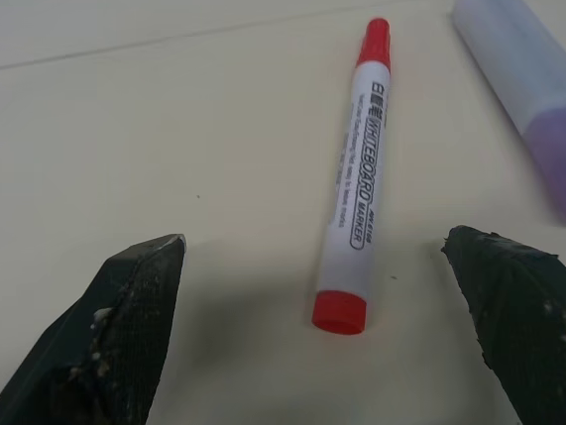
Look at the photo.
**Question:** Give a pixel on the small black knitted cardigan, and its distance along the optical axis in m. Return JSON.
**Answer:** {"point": null, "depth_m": null}

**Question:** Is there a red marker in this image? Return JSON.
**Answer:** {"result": true}

